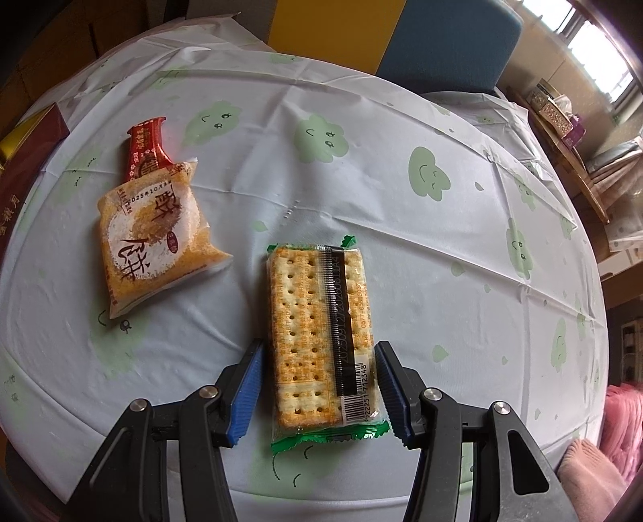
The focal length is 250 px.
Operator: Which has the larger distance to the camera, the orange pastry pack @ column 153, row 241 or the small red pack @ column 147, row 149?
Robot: small red pack
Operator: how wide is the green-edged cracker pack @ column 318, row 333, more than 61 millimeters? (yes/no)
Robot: No.
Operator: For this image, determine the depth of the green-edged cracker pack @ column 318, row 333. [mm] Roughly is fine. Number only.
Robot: 109
